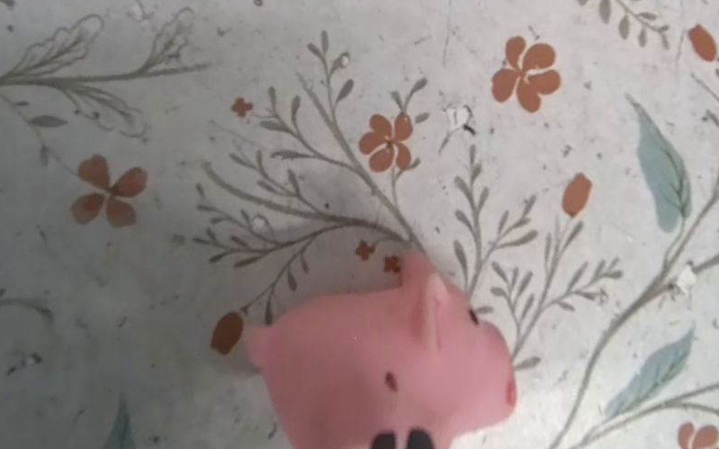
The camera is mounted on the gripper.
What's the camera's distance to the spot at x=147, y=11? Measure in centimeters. approximately 12.5 cm
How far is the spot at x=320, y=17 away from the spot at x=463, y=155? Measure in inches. approximately 1.7 in
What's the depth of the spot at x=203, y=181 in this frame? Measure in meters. approximately 0.130 m
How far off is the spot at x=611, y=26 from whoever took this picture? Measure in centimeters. approximately 13.9 cm
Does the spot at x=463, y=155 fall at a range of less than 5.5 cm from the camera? no
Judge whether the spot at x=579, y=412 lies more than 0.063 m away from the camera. yes
